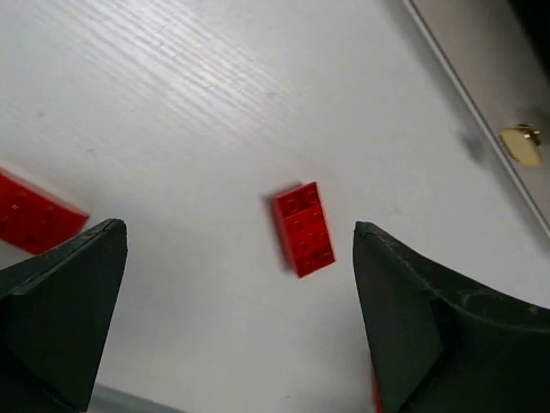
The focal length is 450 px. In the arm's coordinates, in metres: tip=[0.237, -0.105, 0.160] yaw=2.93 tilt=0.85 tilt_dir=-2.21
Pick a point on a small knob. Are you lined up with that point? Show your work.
Small knob: pixel (523, 140)
Where the gripper would land, going straight down: (147, 178)
Offset right in the image ≈ 0.270 m
Offset up in the image ≈ 0.023 m
Image right, in the arm's axes = (cos(yaw), sin(yaw)) = (cos(2.93), sin(2.93)) = (-0.978, 0.210)
Image up, in the arm's axes = (-sin(yaw), cos(yaw)) = (-0.210, -0.978)
Move = offset right * image right + offset up * image up = 0.270 * (-0.978, 0.210) + 0.023 * (-0.210, -0.978) = (-0.269, 0.034) m
Target = tip + move = (0.237, -0.105) + (-0.269, 0.034) = (-0.032, -0.071) m
Length of the move = sqrt((-0.269)^2 + 0.034^2) = 0.271 m
Lined up (within 0.02 m)? 0.271 >= 0.02, so no
